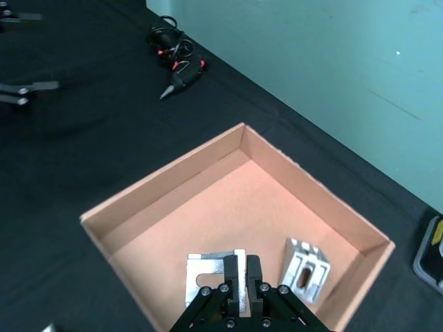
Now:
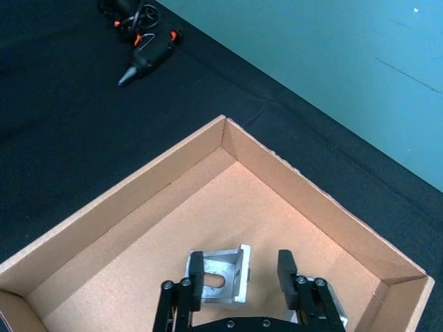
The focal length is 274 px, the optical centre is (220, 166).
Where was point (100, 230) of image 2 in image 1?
[150, 199]
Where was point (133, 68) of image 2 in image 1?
[172, 86]
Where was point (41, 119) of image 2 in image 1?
[102, 120]
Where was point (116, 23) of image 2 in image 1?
[160, 52]
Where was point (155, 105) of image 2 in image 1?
[188, 115]
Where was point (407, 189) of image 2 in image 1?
[384, 189]
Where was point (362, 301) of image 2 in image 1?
[344, 264]
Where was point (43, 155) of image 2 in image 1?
[105, 146]
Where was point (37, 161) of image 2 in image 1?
[100, 150]
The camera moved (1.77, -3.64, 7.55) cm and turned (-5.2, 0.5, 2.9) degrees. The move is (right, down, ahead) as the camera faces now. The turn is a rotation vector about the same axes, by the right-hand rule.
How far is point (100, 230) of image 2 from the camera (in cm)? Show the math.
Same point in image 1: (150, 199)
Lens distortion: small
Corrected for the turn = (150, 199) rotated by (5.2, -0.5, -2.9) degrees = (149, 178)
Shift in y = 178 - 230 = -52 px
Pixels from centre = 178 - 166 = 12 px
Depth = (focal length * move down - pixels from centre * move ahead) / shift = (274 * (-3.64) - 12 * 7.55) / (-52) = (-997.36 - 90.6) / (-52) = -1087.96 / (-52) = 20.9 cm
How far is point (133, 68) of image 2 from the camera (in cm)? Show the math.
Same point in image 1: (172, 86)
Lens distortion: small
Corrected for the turn = (172, 86) rotated by (5.2, -0.5, -2.9) degrees = (163, 61)
Shift in x = 163 - 133 = 30 px
Pixels from centre = 163 - 220 = -57 px
Depth = (focal length * move right - pixels from centre * move ahead) / shift = (274 * 1.77 - (-57) * 7.55) / 30 = (484.98 - (-430.35)) / 30 = 915.33 / 30 = 30.5 cm
